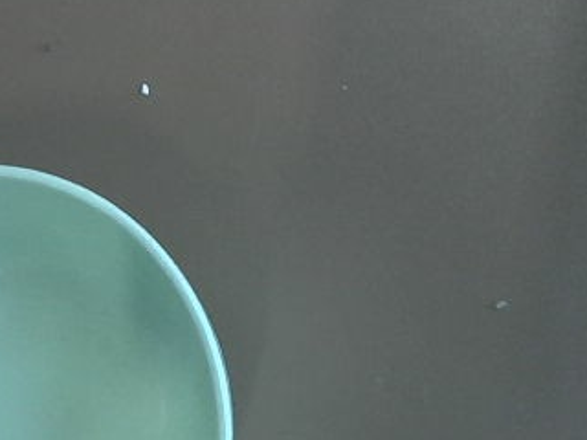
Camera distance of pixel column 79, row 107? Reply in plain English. From the lens, pixel column 79, row 107 is about 27.0 centimeters away.
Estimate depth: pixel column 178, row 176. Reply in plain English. From the viewpoint of this photo, pixel column 178, row 176 is 26.2 centimeters away.
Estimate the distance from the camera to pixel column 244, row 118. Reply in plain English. From the viewpoint of this photo, pixel column 244, row 118 is 26.1 centimeters away.
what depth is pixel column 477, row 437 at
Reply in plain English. The z-distance from the camera to pixel column 477, row 437 is 24.0 centimeters.
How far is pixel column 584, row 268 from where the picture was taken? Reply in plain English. The photo places pixel column 584, row 268 at a depth of 24.0 centimeters.
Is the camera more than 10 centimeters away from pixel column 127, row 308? yes
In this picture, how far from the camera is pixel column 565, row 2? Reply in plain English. The camera depth at pixel column 565, row 2 is 24.9 centimeters.
